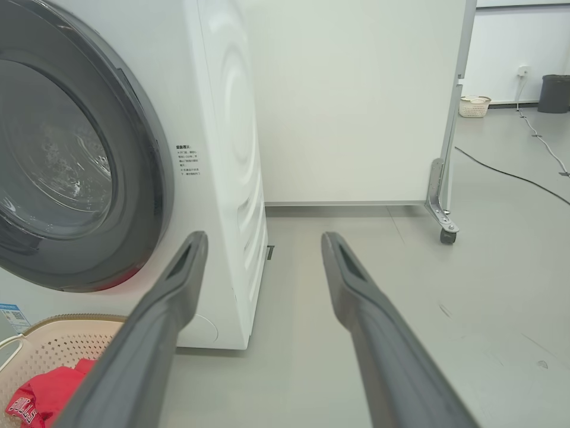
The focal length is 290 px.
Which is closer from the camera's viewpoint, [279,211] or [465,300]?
[465,300]

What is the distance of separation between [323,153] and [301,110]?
160 millimetres

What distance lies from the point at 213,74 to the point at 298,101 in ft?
1.835

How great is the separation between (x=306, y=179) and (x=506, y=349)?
2.371ft

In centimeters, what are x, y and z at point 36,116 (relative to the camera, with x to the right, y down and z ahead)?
(-38.5, -15.4, 41.6)

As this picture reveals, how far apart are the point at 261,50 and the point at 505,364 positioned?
976mm

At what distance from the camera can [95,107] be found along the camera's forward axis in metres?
0.362

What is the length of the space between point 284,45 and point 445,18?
417 millimetres

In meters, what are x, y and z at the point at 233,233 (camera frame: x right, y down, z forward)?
(-0.093, 0.035, 0.514)

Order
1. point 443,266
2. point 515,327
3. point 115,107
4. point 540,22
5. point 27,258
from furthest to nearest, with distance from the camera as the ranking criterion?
point 540,22
point 443,266
point 515,327
point 27,258
point 115,107

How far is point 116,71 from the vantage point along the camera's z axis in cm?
34.2

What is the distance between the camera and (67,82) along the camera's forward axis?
349 mm

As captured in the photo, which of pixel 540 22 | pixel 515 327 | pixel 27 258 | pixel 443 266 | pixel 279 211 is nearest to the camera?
pixel 27 258

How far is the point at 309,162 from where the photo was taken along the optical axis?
104.9 centimetres

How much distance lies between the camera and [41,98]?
0.389 meters

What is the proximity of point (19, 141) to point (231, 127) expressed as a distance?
1.190ft

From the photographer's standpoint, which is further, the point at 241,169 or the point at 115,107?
the point at 241,169

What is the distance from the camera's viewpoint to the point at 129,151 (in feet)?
1.251

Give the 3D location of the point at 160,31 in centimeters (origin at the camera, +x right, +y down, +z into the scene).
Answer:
(-15.0, -22.0, 34.9)

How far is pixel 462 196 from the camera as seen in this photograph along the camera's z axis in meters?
1.294

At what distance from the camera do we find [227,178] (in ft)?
1.592

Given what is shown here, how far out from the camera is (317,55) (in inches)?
35.12

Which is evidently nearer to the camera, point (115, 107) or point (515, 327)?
point (115, 107)
